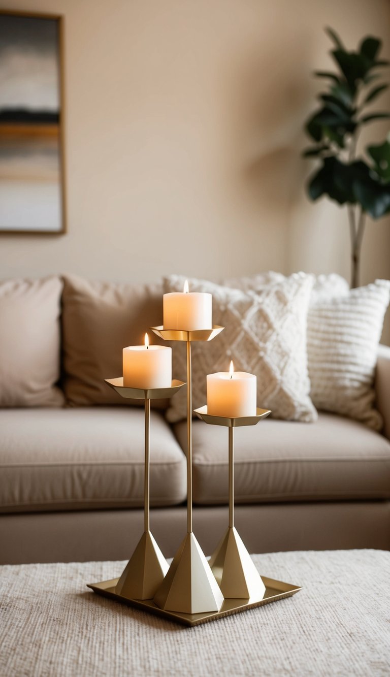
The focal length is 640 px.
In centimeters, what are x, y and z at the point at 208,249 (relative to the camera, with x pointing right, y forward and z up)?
(6, 294, 41)

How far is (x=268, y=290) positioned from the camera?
86.3 inches

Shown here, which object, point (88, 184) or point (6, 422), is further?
point (88, 184)

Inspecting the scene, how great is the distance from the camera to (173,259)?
9.56 ft

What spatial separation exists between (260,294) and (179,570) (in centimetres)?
128

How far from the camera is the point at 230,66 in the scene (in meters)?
2.90

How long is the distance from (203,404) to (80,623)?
1169 mm

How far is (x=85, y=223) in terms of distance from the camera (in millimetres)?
2818

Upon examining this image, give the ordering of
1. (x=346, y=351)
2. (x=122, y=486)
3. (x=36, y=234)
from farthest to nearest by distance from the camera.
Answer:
(x=36, y=234)
(x=346, y=351)
(x=122, y=486)

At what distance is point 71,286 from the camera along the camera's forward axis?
2.44m

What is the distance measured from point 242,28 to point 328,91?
489mm

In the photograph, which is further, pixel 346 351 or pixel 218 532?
pixel 346 351

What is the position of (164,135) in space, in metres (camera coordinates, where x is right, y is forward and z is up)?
(-0.14, 2.86, 0.91)

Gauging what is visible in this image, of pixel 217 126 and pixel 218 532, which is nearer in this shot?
pixel 218 532

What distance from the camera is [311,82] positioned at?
9.82ft

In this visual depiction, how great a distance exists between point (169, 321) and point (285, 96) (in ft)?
7.34

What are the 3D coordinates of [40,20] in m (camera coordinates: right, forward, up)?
(-0.65, 2.70, 1.34)

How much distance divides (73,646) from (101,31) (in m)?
2.55

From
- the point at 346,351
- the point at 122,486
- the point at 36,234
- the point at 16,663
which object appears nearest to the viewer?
the point at 16,663

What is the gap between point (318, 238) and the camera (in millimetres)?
3068

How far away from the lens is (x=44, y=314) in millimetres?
2354

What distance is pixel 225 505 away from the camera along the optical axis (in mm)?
1896

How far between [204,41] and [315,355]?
5.14 ft
